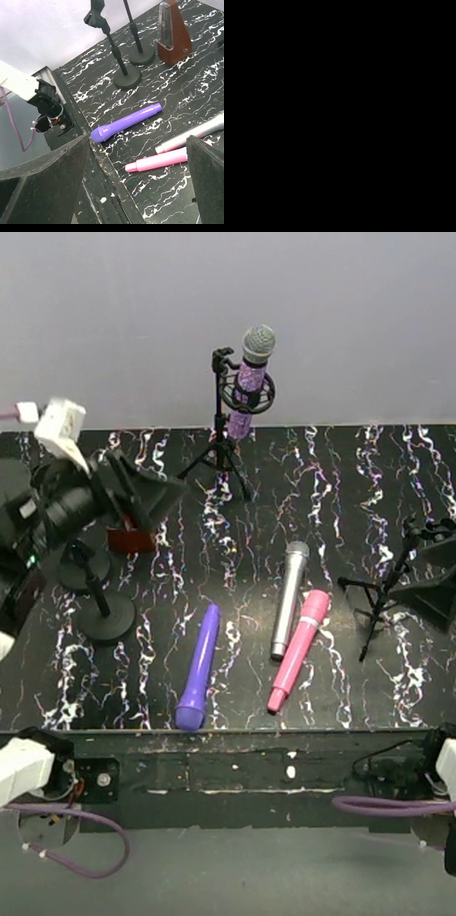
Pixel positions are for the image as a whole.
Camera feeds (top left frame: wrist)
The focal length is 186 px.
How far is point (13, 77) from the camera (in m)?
0.517
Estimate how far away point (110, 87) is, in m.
0.704
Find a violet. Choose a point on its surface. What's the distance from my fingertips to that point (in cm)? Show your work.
Where the fingertips would meet: at (136, 140), depth ~ 14.9 cm
Violet: at (126, 122), depth ~ 56.9 cm
Forward = object depth - fingertip depth = 56.9 - 14.9 = 42.0 cm
Right of the fingertips ~ -3.5 cm
Down from the fingertips ~ 0.1 cm
Straight-line distance = sqrt(forward**2 + right**2 + down**2) = sqrt(42.0**2 + (-3.5)**2 + 0.1**2) = 42.1 cm
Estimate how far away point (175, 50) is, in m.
0.639
